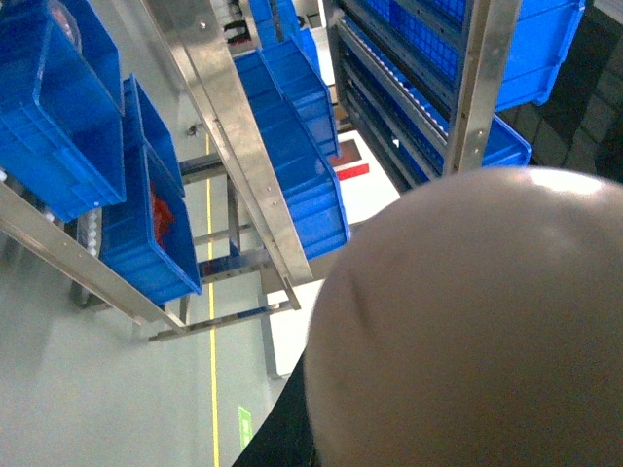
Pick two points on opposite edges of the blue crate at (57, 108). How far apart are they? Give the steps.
Actual size ≈ 51.3 cm
Edge pixels: (52, 19), (65, 221)
Size in pixels = √((65 − 52)² + (221 − 19)²) = 202 px
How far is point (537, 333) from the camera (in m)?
0.063
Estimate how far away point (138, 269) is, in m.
1.159
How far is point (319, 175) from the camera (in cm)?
104.3
